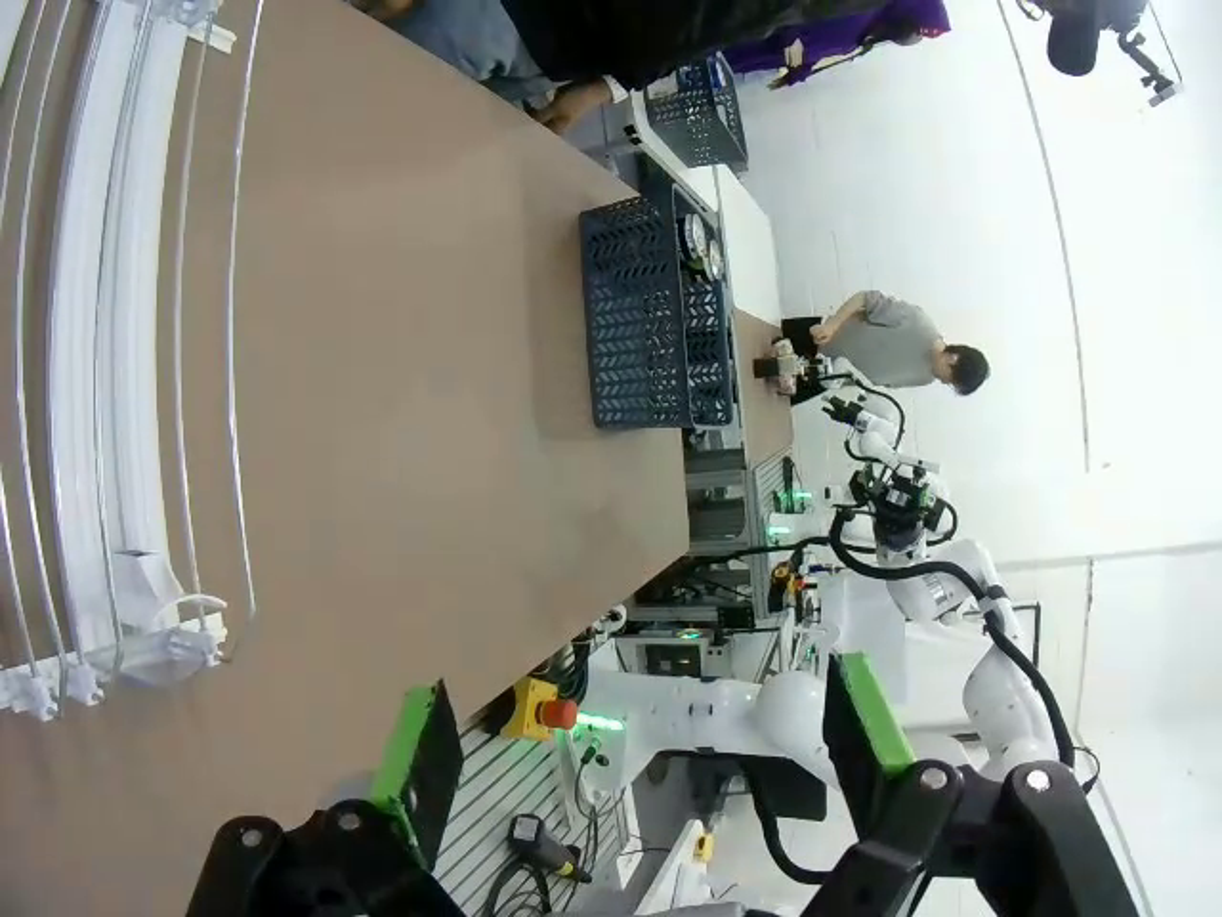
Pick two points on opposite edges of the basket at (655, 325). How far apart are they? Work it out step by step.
Actual size ≈ 27.4 cm
Edge pixels: (650, 202), (663, 427)
Apparent size = sqrt((663 - 650)^2 + (427 - 202)^2) = 225 px
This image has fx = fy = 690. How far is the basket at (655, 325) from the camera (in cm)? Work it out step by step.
Depth = focal length * actual size / apparent size = 690 * 27.4 / 225 = 84.0 cm
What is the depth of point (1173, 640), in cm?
312.7
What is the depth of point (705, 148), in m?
1.36
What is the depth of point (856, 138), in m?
3.82
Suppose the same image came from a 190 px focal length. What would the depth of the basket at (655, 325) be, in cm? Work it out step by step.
Depth = focal length * actual size / apparent size = 190 * 27.4 / 225 = 23.1 cm
